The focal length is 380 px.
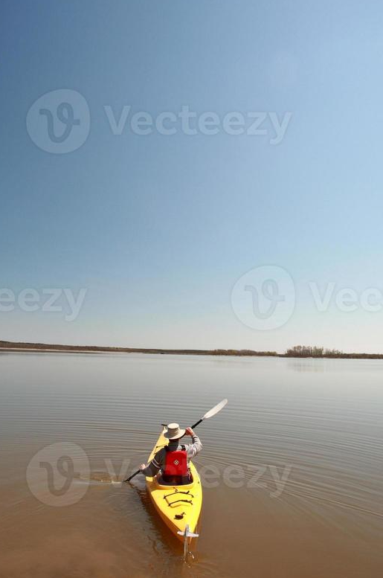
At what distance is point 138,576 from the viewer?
496 cm

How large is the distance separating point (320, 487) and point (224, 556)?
392cm

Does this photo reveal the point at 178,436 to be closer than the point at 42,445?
Yes

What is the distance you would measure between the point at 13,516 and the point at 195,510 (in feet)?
10.9

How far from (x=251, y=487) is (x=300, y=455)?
10.0 ft

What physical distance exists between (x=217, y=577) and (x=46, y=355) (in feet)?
241

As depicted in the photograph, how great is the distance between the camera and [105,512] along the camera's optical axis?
23.4ft

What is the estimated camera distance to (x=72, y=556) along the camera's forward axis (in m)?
5.47

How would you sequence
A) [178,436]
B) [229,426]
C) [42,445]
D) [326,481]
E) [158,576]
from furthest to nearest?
[229,426] > [42,445] > [326,481] > [178,436] > [158,576]

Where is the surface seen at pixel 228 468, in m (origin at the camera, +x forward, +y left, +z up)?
(9.95, -1.01, -4.96)

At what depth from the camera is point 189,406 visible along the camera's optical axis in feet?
59.3

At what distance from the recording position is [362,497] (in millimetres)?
8081

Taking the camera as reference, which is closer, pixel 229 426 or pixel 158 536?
pixel 158 536

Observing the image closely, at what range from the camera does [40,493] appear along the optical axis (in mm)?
7782

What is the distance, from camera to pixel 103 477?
29.7ft

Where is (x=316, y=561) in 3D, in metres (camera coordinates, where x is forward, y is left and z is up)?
(5.58, -1.94, -4.28)

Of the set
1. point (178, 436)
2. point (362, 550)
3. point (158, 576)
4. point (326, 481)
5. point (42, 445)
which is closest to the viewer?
point (158, 576)

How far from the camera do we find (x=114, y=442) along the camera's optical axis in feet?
38.9

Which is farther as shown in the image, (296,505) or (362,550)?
(296,505)

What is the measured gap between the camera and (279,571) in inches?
208

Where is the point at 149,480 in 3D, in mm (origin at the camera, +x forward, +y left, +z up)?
(7947, 916, -4229)

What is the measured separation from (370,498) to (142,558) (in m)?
5.42

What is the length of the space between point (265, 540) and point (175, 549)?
62.7 inches
